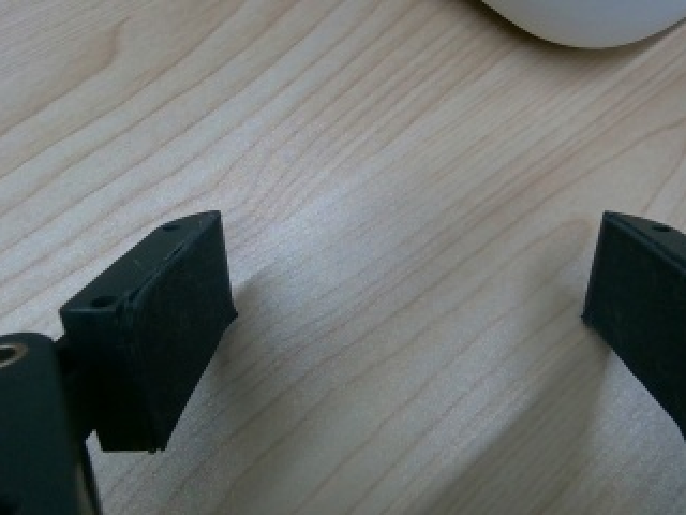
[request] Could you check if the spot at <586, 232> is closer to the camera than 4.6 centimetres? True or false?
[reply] False.
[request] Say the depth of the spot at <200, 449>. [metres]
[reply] About 0.095 metres.
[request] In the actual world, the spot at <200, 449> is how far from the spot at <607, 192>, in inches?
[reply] About 4.4 inches.
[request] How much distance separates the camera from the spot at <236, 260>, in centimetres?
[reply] About 11.0 centimetres.
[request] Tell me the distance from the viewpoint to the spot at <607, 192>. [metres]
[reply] About 0.112 metres.
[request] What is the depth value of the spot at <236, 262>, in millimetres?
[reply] About 110 millimetres.
